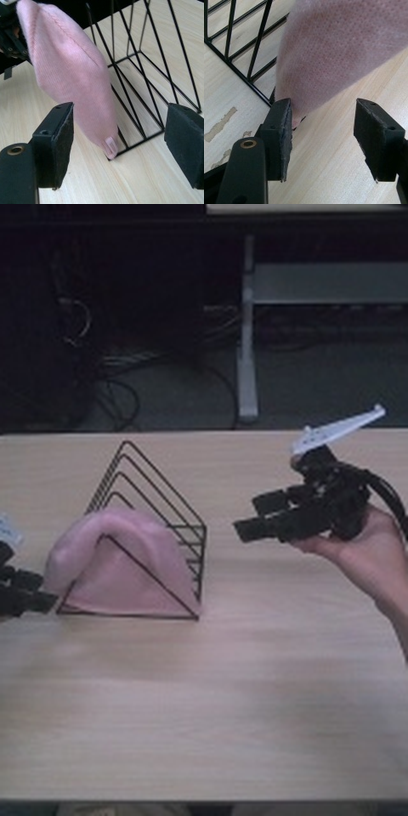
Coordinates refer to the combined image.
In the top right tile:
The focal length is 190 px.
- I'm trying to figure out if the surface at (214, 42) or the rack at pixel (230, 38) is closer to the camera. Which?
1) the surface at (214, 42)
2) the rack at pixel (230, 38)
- 2)
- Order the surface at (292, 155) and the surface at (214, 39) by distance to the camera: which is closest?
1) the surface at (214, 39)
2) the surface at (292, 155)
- 2)
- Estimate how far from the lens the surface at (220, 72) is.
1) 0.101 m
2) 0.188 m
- 2)
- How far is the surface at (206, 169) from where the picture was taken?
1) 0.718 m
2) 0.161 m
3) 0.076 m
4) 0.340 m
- 2)
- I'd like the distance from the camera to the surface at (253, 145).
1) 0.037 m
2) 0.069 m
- 2)
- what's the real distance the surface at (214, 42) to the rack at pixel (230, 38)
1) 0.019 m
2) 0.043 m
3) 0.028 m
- 2)
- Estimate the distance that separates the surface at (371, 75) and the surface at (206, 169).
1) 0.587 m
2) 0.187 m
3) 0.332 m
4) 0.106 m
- 2)
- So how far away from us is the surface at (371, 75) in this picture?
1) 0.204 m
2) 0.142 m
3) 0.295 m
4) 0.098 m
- 1)
